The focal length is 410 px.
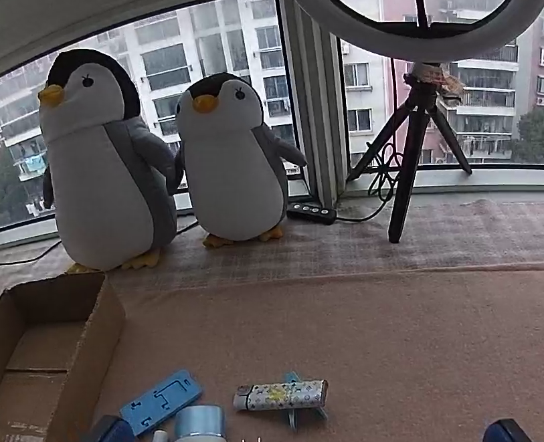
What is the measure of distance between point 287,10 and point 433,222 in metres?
0.333

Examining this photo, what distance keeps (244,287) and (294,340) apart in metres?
0.105

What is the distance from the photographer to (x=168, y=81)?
57.0cm

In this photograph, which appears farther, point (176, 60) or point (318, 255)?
point (176, 60)

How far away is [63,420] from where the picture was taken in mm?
286

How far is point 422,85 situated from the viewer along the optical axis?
1.440ft

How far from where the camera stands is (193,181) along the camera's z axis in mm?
516

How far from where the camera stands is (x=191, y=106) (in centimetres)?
47.1

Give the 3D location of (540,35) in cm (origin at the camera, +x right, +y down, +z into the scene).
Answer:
(37.9, -29.8, 47.4)

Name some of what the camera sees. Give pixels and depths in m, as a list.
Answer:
- empty cardboard box (31, 379): 0.391 m
- tripod (418, 102): 0.457 m
- patterned lighter (281, 395): 0.309 m
- blue plastic stand (163, 402): 0.339 m

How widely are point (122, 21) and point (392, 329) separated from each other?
518 millimetres

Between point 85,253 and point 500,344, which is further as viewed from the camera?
point 85,253

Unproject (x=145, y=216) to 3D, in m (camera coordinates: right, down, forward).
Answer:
(-0.165, -0.010, 0.527)

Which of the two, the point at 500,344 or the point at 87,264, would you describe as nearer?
the point at 500,344

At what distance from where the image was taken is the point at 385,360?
346 mm

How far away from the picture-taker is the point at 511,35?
32.9cm

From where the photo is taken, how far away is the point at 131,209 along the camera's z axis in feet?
1.696

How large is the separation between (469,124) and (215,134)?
372mm
